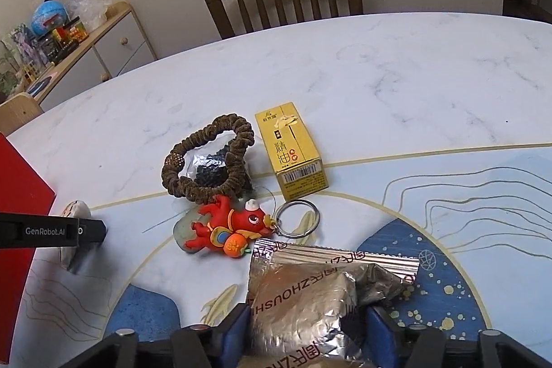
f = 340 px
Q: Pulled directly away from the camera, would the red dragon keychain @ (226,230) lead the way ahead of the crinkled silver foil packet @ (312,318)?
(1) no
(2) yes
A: (2)
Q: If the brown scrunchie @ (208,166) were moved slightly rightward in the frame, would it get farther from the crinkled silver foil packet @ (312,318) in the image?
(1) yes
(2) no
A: (2)
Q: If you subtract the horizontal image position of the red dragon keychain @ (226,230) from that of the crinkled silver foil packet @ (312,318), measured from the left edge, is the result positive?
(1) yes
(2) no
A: (1)
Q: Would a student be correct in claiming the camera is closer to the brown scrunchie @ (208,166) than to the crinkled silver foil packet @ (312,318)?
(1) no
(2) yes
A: (1)
